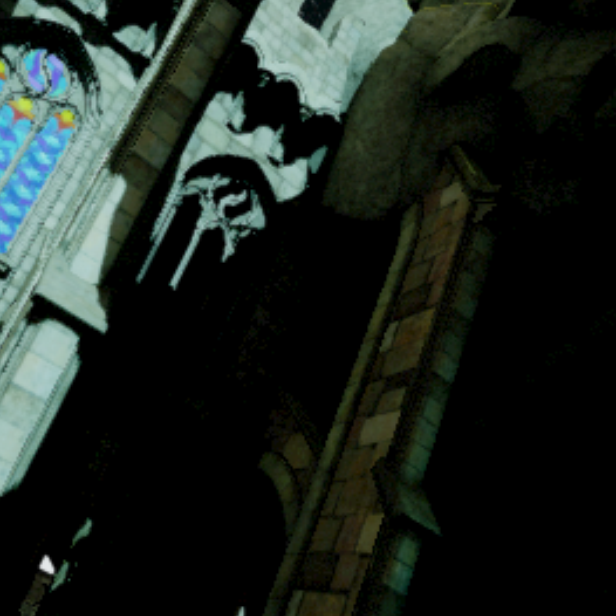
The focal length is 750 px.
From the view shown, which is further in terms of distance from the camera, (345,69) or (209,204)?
(345,69)

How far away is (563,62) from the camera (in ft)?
52.2

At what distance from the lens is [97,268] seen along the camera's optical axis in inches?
382

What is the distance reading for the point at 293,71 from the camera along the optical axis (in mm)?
18694

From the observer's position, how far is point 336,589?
1091 cm

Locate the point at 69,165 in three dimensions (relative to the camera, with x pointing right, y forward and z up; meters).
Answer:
(-5.07, 16.22, 2.84)

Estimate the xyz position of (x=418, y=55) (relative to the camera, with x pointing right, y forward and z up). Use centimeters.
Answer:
(238, 1851, 546)

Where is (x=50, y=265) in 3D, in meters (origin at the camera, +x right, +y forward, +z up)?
(-3.18, 9.24, 0.45)

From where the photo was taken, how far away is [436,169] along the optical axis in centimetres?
1658

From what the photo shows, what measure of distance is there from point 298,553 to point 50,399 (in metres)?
5.60

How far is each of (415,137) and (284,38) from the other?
4231 mm

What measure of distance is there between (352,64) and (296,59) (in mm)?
1633

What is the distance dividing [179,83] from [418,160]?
6.86 m

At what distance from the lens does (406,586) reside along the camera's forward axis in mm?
10536

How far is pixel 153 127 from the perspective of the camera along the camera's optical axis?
425 inches

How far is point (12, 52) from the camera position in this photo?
650 inches

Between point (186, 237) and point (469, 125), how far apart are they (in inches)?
384

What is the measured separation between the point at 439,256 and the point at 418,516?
5400 millimetres

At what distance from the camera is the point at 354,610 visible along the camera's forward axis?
10.2 metres
